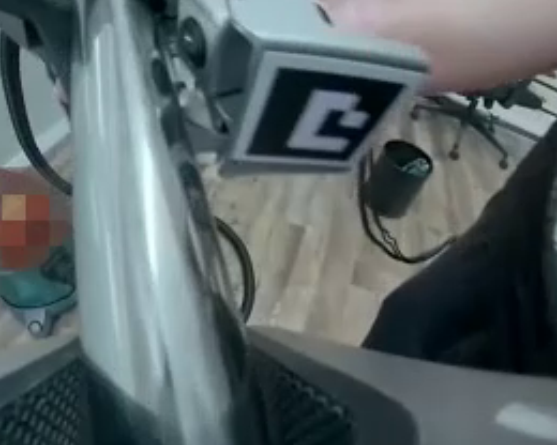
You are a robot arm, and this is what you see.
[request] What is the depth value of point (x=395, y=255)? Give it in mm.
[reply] 1343 mm, roughly.
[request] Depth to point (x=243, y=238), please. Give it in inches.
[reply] 48.7 in.
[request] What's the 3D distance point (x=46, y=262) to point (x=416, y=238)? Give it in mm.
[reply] Looks like 1379 mm.
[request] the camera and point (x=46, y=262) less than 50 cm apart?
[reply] No.
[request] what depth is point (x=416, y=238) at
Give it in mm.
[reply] Point (x=416, y=238) sits about 1433 mm away.
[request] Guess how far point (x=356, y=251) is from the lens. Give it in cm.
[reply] Its depth is about 132.0 cm.
